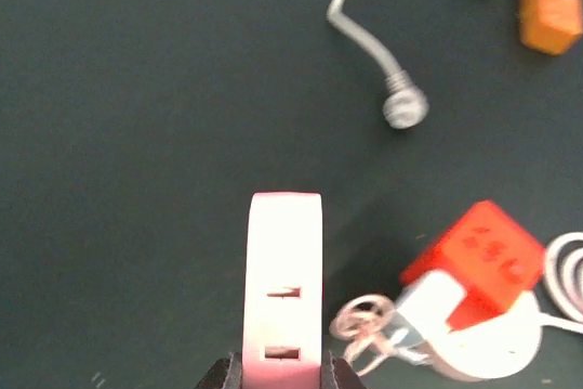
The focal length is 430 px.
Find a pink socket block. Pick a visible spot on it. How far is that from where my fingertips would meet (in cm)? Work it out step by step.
Where the fingertips would meet: at (280, 381), depth ≈ 9.6 cm
Pink socket block: at (282, 312), depth ≈ 9.0 cm
Forward = object depth - fingertip depth = 9.0 - 9.6 = -0.6 cm
Right of the fingertips ≈ 0.0 cm
Down from the fingertips ≈ -1.6 cm
Total distance = √(forward² + right² + down²) = √((-0.6)² + 0.0² + (-1.6)²) = 1.7 cm
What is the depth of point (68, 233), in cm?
32.5
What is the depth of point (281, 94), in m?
0.412
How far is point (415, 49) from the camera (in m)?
0.467
